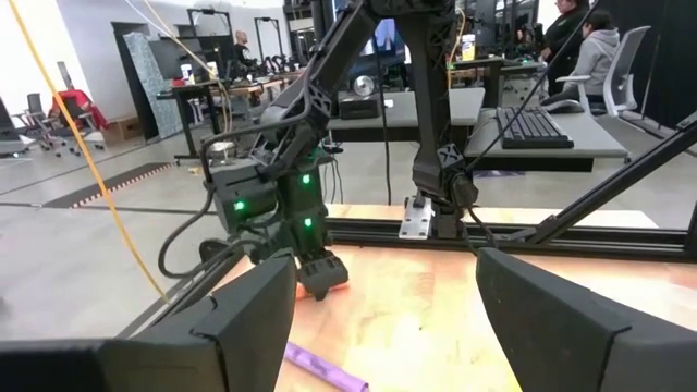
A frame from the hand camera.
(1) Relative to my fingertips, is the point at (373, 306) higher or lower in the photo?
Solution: Lower
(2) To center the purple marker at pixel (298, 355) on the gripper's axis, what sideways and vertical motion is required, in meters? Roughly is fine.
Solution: Left 0.07 m, down 0.26 m
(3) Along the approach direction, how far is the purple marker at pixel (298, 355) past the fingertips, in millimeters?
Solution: About 234 mm
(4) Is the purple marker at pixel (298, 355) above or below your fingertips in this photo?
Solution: Below
